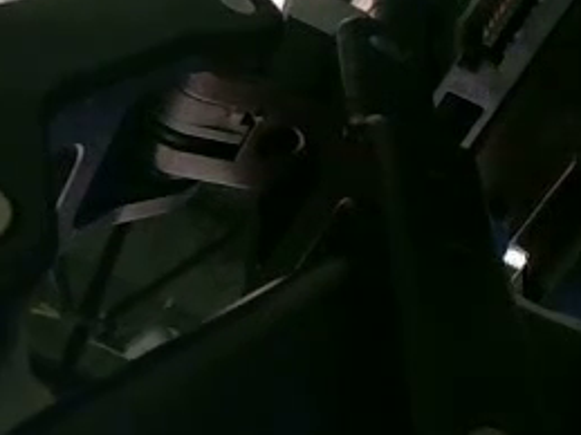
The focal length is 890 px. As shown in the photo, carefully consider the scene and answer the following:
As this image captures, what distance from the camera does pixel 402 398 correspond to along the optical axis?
0.07 m

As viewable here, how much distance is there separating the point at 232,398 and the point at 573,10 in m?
0.07

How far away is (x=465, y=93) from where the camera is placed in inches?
4.71

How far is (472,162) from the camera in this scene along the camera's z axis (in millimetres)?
96

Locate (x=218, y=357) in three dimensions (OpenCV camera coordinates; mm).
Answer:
(-5, 11, 74)

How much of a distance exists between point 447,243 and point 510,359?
1.3 centimetres

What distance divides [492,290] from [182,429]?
0.03 metres

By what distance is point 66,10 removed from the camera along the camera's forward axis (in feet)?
0.32

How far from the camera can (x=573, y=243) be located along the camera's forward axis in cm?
12.2

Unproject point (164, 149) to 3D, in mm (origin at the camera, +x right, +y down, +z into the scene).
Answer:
(-14, -8, 107)

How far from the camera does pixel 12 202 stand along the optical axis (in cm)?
7.5

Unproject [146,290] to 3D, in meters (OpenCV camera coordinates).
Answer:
(-0.227, 0.113, 1.522)

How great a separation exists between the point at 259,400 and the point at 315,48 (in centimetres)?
5.7

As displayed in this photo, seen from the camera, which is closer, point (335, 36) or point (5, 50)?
point (5, 50)

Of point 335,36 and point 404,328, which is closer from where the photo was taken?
point 404,328

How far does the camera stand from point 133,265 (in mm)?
1558

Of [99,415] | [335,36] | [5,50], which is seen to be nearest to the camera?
[99,415]

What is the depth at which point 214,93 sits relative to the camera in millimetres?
106

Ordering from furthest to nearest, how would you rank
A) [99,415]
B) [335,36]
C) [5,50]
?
[335,36] → [5,50] → [99,415]

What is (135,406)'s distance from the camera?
68 millimetres

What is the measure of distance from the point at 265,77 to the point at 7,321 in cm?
4.9

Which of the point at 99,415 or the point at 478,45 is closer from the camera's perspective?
the point at 99,415
